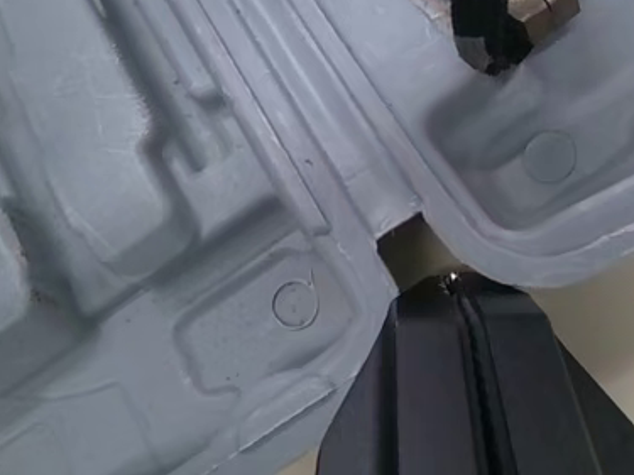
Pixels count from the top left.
distance camera the point at (469, 447) Answer: approximately 62 mm
distance camera the point at (218, 174) Answer: approximately 109 mm
distance camera the point at (24, 132) Answer: approximately 126 mm
distance camera the point at (323, 107) Answer: approximately 101 mm
distance camera the point at (218, 32) Answer: approximately 110 mm
distance camera the point at (196, 381) Answer: approximately 107 mm
